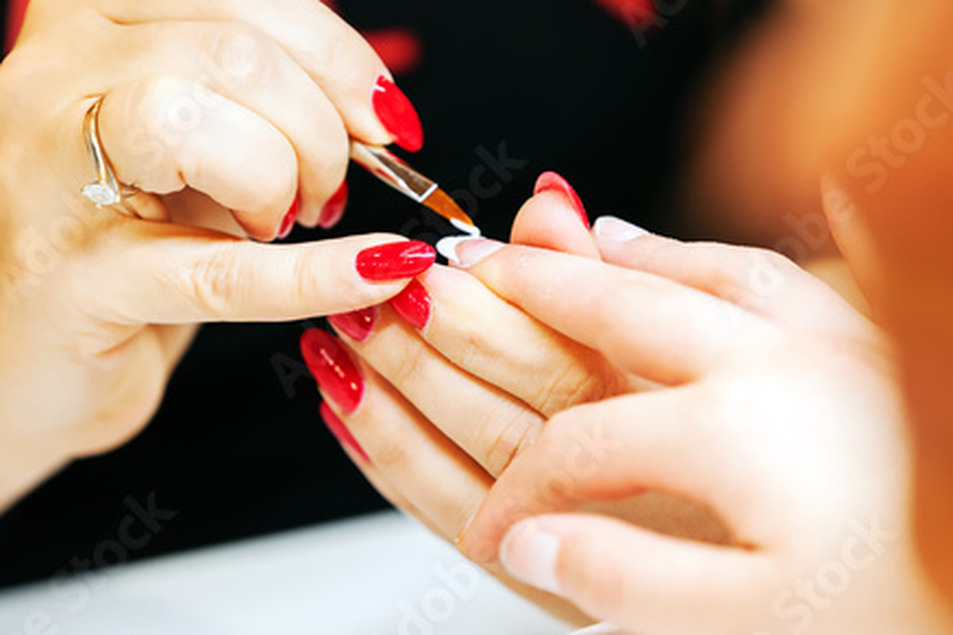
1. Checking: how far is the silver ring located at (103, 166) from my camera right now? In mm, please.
262 millimetres
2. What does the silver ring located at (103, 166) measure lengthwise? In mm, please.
19 millimetres
